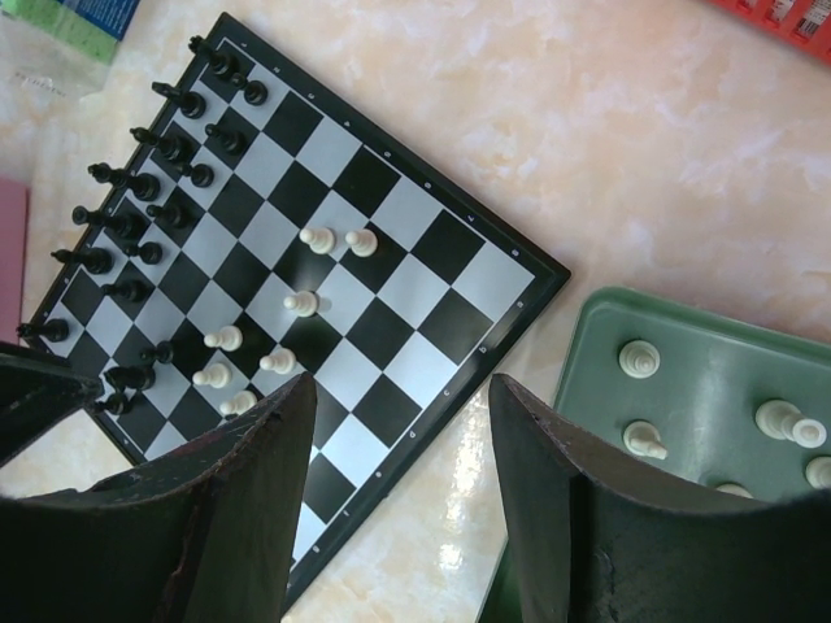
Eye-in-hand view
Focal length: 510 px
The gripper backs away from the pink tray near [13, 194] by moving to the right.
the on-screen vertical direction for getting the pink tray near [13, 194] to the black-and-silver checked board near [420, 318] is down
If the robot picked up the pink tray near [13, 194], it would carry it to the black-and-silver checked board near [420, 318] by moving it to the right in the frame.
